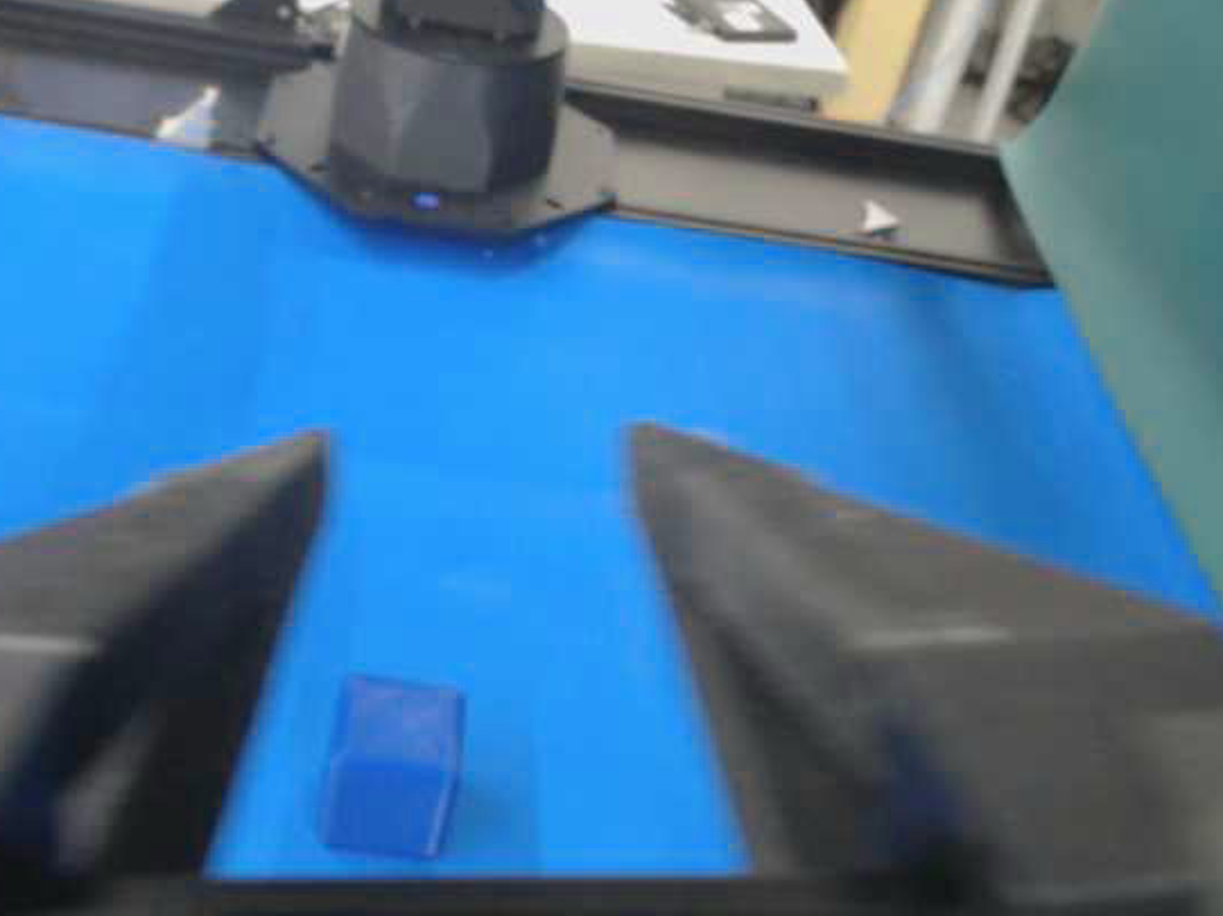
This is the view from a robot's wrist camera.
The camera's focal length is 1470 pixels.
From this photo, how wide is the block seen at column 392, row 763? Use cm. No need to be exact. 4
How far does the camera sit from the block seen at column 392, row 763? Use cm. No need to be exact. 43
